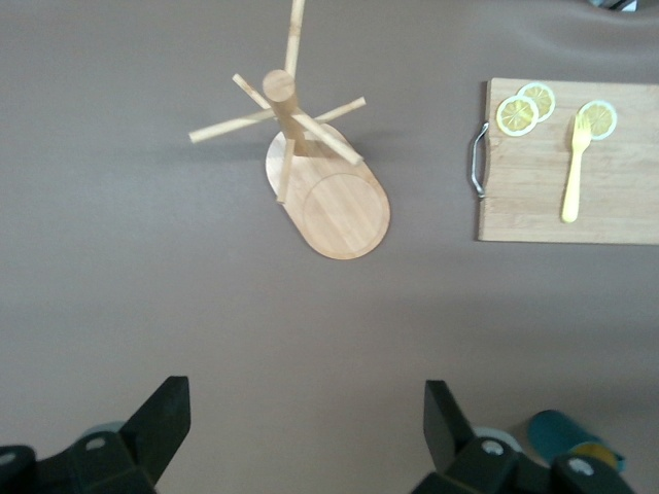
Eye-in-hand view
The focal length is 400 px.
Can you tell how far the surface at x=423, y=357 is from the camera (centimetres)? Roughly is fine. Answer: 63 cm
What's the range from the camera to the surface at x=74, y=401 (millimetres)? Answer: 614 mm
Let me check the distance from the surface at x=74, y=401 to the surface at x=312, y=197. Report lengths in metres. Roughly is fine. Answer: 0.49 m
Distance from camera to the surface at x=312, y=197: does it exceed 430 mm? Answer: yes
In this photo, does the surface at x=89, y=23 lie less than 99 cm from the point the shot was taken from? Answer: yes
